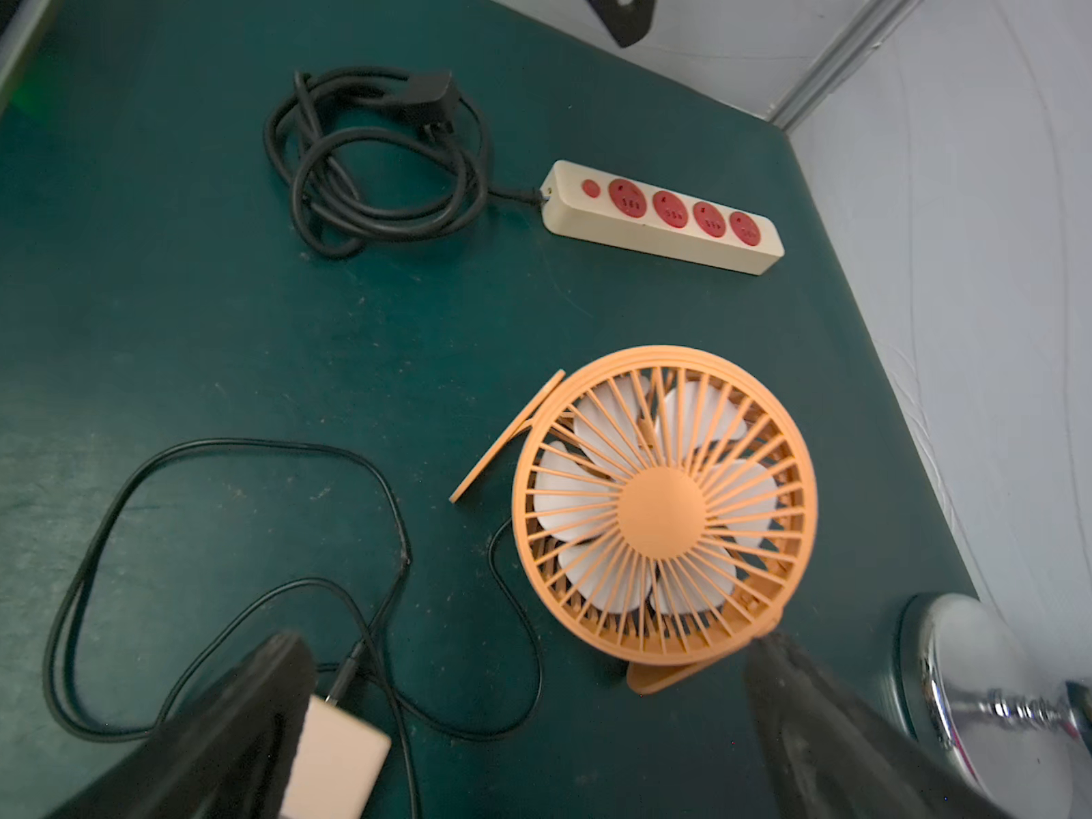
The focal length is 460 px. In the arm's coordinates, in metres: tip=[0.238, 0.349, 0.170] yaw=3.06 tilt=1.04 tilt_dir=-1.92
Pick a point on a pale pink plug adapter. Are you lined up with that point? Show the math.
Pale pink plug adapter: pixel (338, 758)
Going straight down, the gripper lands at: (384, 670)
Error right in the image ≈ -0.017 m
Error up in the image ≈ -0.028 m
Image right, in the arm's axes = (cos(yaw), sin(yaw)) = (cos(3.06), sin(3.06)) = (-0.997, 0.082)
Image up, in the arm's axes = (-sin(yaw), cos(yaw)) = (-0.082, -0.997)
Move = error right * image right + error up * image up = -0.017 * (-0.997, 0.082) + (-0.028) * (-0.082, -0.997) = (0.019, 0.027) m
Goal = tip + move = (0.238, 0.349) + (0.019, 0.027) = (0.257, 0.376) m
Length of the move = sqrt(0.019^2 + 0.027^2) = 0.033 m
Lined up (within 0.02 m)? 0.033 >= 0.02, so no
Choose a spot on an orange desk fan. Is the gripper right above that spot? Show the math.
Orange desk fan: pixel (661, 506)
Going straight down, the gripper lands at: (384, 670)
Error right in the image ≈ 0.086 m
Error up in the image ≈ 0.056 m
Image right, in the arm's axes = (cos(yaw), sin(yaw)) = (cos(3.06), sin(3.06)) = (-0.997, 0.082)
Image up, in the arm's axes = (-sin(yaw), cos(yaw)) = (-0.082, -0.997)
Move = error right * image right + error up * image up = 0.086 * (-0.997, 0.082) + 0.056 * (-0.082, -0.997) = (-0.090, -0.049) m
Goal = tip + move = (0.238, 0.349) + (-0.090, -0.049) = (0.148, 0.300) m
Length of the move = sqrt((-0.090)^2 + (-0.049)^2) = 0.102 m
Lined up (within 0.02 m)? 0.102 >= 0.02, so no
